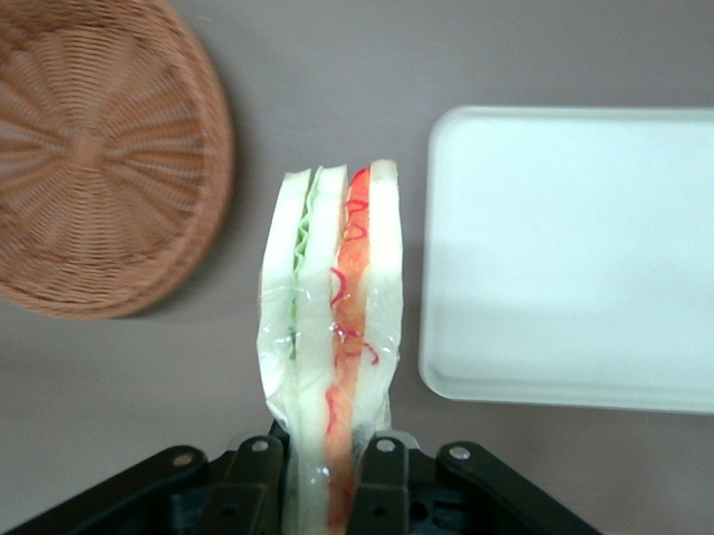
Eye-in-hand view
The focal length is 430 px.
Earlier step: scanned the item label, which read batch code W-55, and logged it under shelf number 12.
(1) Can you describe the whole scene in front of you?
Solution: A wrapped sandwich is between your black gripper fingers, above a plain grey surface. A round brown wicker basket is on the left, and a white rectangular tray with rounded corners is on the right. Both the basket and the tray are partly cut off by the edges of the view.
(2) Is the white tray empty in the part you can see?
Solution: Yes, it looks empty.
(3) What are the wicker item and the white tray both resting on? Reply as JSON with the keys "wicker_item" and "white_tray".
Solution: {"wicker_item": "grey surface", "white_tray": "grey surface"}
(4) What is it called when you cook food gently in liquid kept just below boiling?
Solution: Simmering
(5) Which is closer to the camera if you compare the point at [92, 492] and the point at [213, 424]?
Solution: point at [92, 492]
(6) I want to know how far the point at [275, 38] is from the camera. (Unit: cm) Digits only.
Solution: 37.9
(7) Is the camera closer to the point at [491, 390] than to the sandwich near [331, 369]?
Solution: No
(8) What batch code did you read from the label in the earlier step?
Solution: W-55
(9) How much farther away does the point at [482, 411] sit than the point at [310, 190]? (Unit: cm) Digits only.
Solution: 24.7
